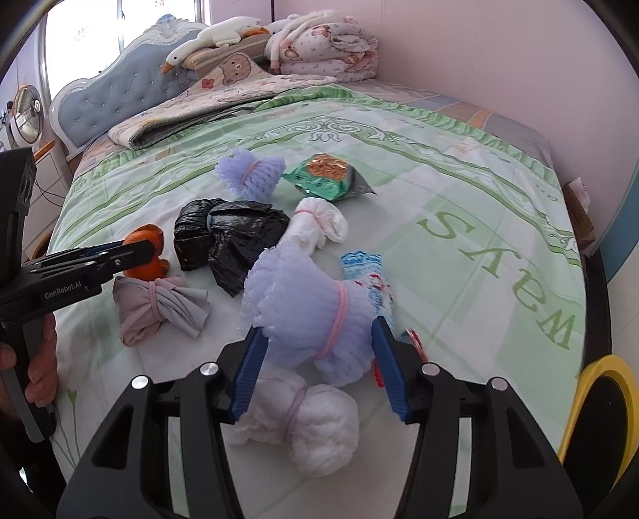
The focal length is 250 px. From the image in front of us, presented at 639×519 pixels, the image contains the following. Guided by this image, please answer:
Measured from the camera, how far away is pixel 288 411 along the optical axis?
8.5 cm

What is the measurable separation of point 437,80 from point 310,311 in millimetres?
1650

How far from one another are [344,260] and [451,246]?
11.3 cm

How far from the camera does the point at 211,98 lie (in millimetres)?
763

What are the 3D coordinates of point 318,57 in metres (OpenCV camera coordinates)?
(-0.014, -1.102, 1.003)

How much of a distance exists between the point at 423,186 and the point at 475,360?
22.4cm

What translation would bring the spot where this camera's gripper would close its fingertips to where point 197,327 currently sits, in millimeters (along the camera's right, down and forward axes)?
(-88, 12, 22)

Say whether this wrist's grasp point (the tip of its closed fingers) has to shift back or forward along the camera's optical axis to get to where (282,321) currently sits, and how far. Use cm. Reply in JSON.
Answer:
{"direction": "back", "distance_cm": 2.9}

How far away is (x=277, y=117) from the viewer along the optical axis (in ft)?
1.792

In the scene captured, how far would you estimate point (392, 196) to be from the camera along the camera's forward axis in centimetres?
26.7

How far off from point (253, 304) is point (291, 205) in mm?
171

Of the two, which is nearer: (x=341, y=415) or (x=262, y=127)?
(x=341, y=415)

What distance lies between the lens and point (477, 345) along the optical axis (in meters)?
0.144

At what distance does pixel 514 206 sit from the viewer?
0.270m

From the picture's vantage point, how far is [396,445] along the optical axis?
102mm

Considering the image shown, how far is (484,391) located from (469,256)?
17.3 centimetres

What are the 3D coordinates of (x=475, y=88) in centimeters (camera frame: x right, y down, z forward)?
(89.2, -98.3, 94.3)

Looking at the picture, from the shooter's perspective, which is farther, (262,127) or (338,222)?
(262,127)

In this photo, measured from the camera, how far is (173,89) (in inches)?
48.37

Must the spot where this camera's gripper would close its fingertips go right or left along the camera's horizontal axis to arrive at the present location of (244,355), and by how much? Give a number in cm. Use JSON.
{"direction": "left", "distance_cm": 3.0}

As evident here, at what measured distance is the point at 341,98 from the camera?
2.520 ft

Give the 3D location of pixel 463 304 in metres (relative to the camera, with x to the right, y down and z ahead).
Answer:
(0.111, 0.036, 0.168)

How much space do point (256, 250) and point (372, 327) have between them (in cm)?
10.0

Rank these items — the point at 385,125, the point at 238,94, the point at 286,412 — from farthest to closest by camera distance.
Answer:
the point at 238,94
the point at 385,125
the point at 286,412

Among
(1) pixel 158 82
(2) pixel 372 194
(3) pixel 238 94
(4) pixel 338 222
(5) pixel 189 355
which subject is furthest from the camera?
(1) pixel 158 82

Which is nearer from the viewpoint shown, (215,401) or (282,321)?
(215,401)

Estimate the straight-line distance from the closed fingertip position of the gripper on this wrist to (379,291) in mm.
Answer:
45
